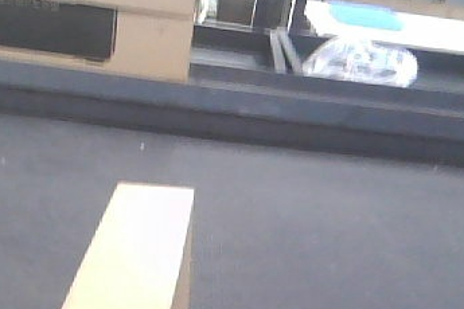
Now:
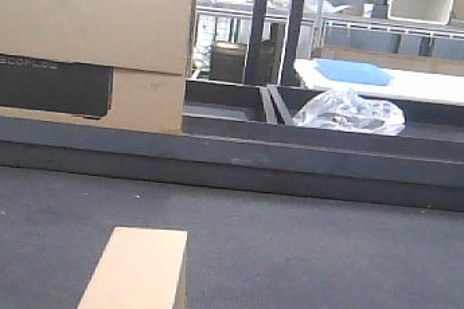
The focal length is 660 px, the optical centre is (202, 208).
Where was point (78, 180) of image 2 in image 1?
[81, 128]
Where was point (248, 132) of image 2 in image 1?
[256, 81]
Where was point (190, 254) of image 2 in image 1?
[195, 211]
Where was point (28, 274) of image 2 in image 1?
[29, 227]
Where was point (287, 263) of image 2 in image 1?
[295, 220]
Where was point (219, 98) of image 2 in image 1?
[227, 44]
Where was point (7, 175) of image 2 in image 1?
[7, 121]
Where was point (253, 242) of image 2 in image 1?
[260, 197]
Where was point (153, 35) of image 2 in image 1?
out of view
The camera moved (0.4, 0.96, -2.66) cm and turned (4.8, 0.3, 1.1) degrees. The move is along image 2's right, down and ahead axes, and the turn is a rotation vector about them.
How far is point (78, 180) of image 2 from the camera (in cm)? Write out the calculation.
Same point in image 1: (81, 128)
Lens distortion: small
With the camera's turn undone = (81, 128) rotated by (-4.8, -0.3, -1.1) degrees = (77, 186)
Shift in y = 186 - 180 = 6 px, too small to triangulate
Estimated depth: about 97.4 cm
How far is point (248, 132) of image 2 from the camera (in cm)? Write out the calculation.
Same point in image 1: (256, 81)
Lens distortion: small
With the camera's turn undone = (256, 81) rotated by (-4.8, -0.3, -1.1) degrees = (250, 137)
Shift in y = 137 - 132 = 5 px, too small to triangulate
Estimated depth: about 120.9 cm
